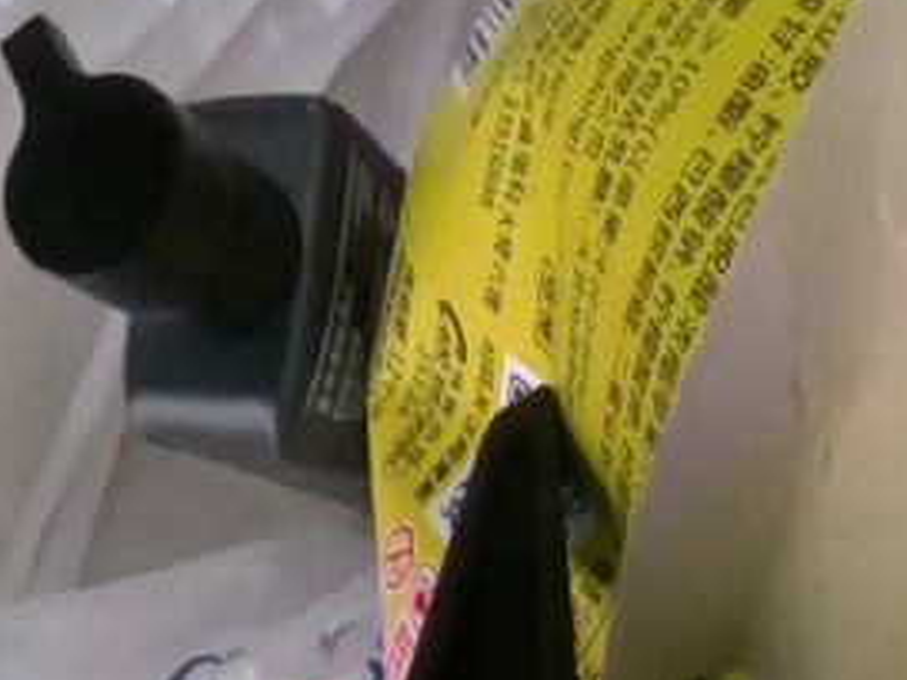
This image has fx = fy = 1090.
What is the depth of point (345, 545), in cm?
23.9
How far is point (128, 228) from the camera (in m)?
0.16
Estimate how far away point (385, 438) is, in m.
0.16
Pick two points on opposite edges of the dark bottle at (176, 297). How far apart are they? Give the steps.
True size ~ 6.0 cm
Endpoints: (140, 424), (235, 97)
Size in pixels = sqrt((235 - 140)**2 + (424 - 97)**2) = 341 px
